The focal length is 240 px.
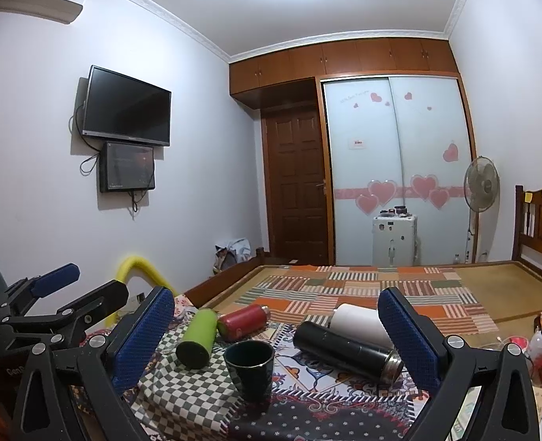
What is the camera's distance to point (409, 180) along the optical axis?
2004 mm

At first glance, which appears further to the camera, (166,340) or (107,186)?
(107,186)

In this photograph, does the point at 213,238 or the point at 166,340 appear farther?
the point at 213,238

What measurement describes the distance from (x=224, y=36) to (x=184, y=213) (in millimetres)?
1856

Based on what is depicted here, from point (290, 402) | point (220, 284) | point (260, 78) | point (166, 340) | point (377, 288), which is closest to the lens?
point (290, 402)

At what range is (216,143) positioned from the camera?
91.29 inches

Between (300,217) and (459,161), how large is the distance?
2020mm

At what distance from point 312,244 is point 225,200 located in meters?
1.258

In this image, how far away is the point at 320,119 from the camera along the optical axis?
7.347ft

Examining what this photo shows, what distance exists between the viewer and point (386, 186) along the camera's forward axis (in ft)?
6.917

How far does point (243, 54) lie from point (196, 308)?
2.686 m

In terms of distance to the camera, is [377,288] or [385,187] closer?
[377,288]

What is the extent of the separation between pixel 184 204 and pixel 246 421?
1.800 meters

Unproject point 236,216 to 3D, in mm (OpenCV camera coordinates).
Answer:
(-383, -42, 2676)

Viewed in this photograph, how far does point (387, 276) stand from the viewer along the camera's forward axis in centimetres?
126.5

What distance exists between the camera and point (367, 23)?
1.686 meters

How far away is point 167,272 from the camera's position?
65.47 inches

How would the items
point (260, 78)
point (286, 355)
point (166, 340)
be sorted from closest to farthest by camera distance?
point (286, 355)
point (166, 340)
point (260, 78)

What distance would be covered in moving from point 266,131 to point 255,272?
2.178 metres

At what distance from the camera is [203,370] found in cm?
38.5

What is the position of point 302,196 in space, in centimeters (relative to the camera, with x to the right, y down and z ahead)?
(39.6, -29.6, 305.0)

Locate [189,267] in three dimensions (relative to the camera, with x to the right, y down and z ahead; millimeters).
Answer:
(-670, 384, 1910)

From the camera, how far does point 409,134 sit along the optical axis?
1941 mm
